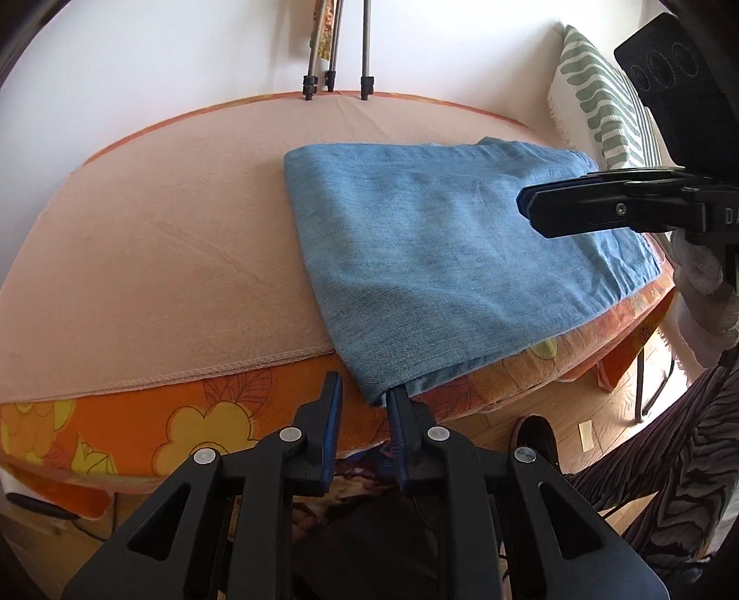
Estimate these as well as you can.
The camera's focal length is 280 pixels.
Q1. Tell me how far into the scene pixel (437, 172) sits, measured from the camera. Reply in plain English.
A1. That's 22.7 centimeters.

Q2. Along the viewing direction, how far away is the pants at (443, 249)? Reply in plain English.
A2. Depth: 16.4 centimeters.

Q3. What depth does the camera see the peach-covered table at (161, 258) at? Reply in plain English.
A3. Maybe 16.8 centimeters.

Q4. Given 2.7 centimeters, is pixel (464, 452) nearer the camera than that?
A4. No.

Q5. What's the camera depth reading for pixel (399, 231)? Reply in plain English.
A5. Its depth is about 17.0 centimeters.

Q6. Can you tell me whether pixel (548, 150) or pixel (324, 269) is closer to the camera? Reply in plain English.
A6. Pixel (324, 269) is nearer.

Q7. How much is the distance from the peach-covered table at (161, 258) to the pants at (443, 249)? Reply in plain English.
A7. Roughly 19.5 centimeters in a straight line.

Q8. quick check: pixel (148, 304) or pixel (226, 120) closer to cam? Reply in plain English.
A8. Going with pixel (148, 304).

